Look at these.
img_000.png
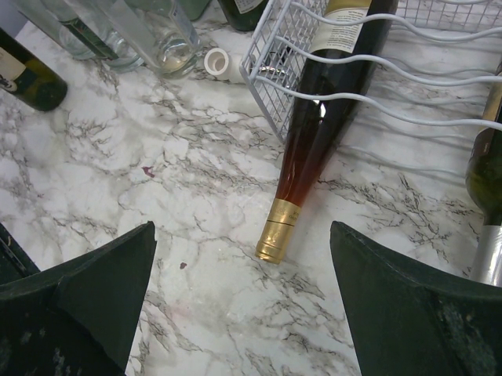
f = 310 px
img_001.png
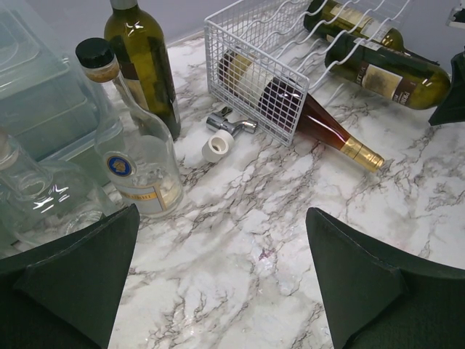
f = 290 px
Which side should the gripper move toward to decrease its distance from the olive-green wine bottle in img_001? left
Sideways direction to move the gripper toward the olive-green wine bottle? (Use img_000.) right
